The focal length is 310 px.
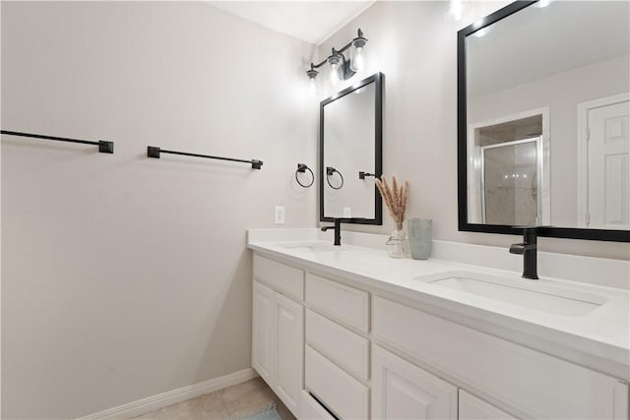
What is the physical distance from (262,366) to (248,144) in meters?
1.37

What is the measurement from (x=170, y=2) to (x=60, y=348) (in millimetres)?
1903

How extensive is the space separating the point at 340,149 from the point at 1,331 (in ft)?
6.36

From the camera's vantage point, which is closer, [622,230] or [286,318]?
[622,230]

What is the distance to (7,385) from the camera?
1361mm

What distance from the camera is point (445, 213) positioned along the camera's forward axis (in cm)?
142

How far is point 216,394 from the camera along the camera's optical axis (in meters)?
1.81

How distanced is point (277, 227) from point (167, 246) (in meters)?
0.68

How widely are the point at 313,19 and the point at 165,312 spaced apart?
6.55 ft

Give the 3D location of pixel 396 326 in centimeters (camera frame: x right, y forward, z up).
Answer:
(25, 95, -36)

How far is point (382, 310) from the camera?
1003 mm

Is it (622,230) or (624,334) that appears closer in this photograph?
(624,334)

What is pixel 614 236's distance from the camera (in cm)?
93

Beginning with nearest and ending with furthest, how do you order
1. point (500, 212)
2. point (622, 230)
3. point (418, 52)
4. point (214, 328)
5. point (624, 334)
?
point (624, 334)
point (622, 230)
point (500, 212)
point (418, 52)
point (214, 328)

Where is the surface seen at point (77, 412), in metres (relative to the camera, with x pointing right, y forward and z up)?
(-1.16, 1.50, -0.99)

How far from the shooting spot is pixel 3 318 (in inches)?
53.4

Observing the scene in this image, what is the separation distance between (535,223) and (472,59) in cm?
73

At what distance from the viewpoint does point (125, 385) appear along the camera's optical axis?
1.61 meters

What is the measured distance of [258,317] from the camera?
188 centimetres

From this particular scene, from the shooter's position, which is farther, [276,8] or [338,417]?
[276,8]

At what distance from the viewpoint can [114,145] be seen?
5.18 feet

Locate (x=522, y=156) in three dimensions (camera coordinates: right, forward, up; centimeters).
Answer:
(77, 114, 20)

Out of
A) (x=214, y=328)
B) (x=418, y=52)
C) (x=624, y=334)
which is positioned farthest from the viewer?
(x=214, y=328)
